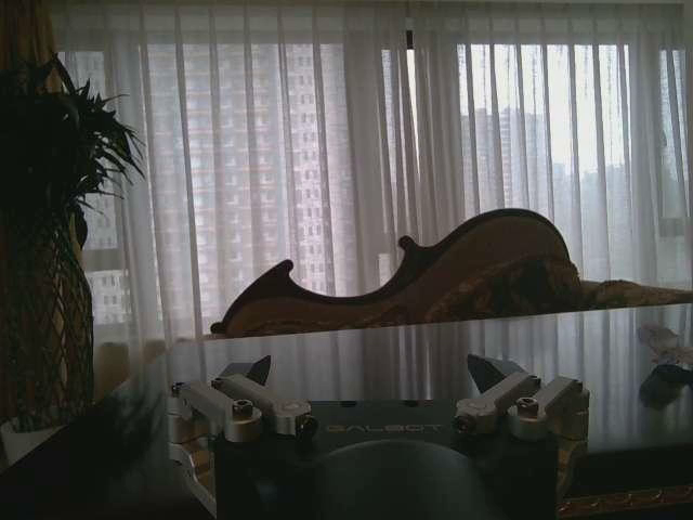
Distance, the spot at (535, 190) to the spot at (479, 60) (metres)? Number only. 0.87
what is distance of the spot at (479, 139) to the camera
Answer in metres. Number only. 2.61
depth from camera for the spot at (535, 190)
Answer in metres. Number only. 2.65
How far away does the spot at (645, 225) sit from the point where this was shot (metres)? Number only. 2.74
